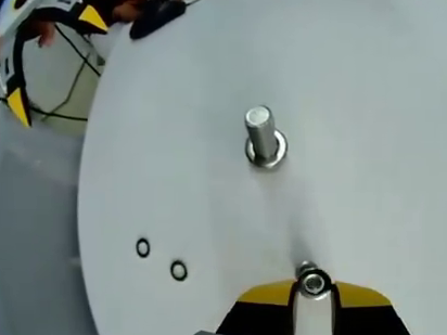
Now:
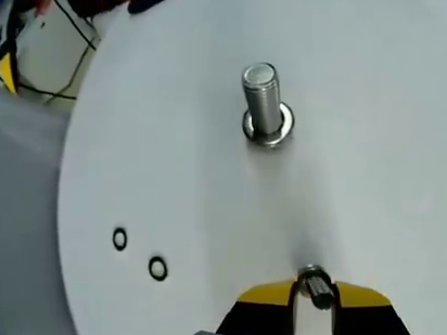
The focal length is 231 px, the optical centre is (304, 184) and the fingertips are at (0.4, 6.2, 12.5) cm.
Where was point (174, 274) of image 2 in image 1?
[193, 275]
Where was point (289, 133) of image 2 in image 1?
[284, 156]
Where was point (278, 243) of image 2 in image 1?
[279, 248]
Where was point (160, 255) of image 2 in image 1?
[180, 259]
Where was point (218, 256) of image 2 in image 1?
[229, 259]
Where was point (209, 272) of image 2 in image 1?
[223, 272]
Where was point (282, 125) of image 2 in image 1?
[278, 149]
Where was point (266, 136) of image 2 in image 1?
[265, 159]
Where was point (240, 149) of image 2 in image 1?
[242, 169]
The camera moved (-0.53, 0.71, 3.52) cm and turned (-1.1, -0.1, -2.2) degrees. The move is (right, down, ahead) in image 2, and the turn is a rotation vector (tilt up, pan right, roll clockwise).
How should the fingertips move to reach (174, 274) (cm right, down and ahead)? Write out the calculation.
Match in image 1: (193, 275)
Lens distortion: too large to triangulate
Depth: about 13.8 cm
Right of the camera: about -9.3 cm
Down from the camera: about 6.5 cm
From the fingertips = (right, down, depth) - fingertips = (-9.3, 6.5, 13.8) - (0.4, 6.2, 12.5) = (-9.7, 0.3, 1.3) cm
Between the fingers? no
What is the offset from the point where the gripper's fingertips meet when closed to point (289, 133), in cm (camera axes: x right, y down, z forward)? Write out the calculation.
Match in image 1: (284, 156)
Lens distortion: small
Without the rotation = (284, 156) rotated by (1.1, 0.1, 2.2) degrees = (286, 151)
Shift in y = 151 - 133 = 18 px
Pixels from centre = 151 - 184 = -33 px
Depth = (focal length * move down - pixels from centre * move ahead) / shift = (231 * 0.71 - (-33) * 3.52) / 18 = (164.01 - (-116.16)) / 18 = 280.17 / 18 = 15.6 cm
Right of the camera = (x - centre x) * depth / focal length = (289 - 304) * 15.6 / 231 = -1.0 cm
Down from the camera = (y - centre y) * depth / focal length = (133 - 184) * 15.6 / 231 = -3.4 cm
From the fingertips = (right, down, depth) - fingertips = (-1.0, -3.4, 15.6) - (0.4, 6.2, 12.5) = (-1.4, -9.6, 3.1) cm
Between the fingers? no
